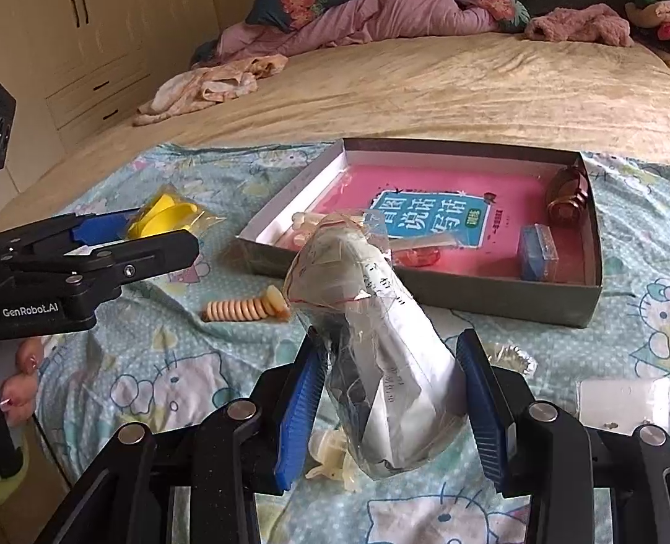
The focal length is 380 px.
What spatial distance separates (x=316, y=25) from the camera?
1311 mm

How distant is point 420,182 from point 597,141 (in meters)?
0.290

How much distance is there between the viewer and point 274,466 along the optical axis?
2.71 inches

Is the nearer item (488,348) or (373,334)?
(373,334)

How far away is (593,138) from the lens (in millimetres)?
439

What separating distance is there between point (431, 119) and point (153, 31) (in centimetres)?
244.5

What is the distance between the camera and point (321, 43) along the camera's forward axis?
1.369 m

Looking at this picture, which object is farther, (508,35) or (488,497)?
(508,35)

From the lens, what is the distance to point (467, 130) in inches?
20.19

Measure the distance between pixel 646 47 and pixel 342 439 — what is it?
1779mm

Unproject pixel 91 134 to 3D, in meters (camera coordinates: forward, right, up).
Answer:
(1.879, -1.532, 0.787)

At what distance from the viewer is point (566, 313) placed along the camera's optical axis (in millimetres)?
227

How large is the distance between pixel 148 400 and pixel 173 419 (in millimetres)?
33

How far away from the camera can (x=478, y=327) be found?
25.6cm

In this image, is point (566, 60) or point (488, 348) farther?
point (566, 60)

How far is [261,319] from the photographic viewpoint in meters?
0.307

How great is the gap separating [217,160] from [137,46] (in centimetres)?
217.2

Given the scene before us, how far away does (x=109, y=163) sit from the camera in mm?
817

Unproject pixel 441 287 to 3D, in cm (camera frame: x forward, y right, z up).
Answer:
(26.1, 7.5, -1.1)

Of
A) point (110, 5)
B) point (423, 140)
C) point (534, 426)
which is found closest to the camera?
point (534, 426)

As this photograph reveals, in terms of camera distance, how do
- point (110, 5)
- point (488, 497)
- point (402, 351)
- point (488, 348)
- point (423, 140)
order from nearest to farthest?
point (402, 351) < point (488, 497) < point (488, 348) < point (423, 140) < point (110, 5)

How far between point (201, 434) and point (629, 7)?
83.48 inches

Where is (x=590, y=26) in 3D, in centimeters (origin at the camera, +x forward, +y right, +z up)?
(91.3, 88.3, 87.5)
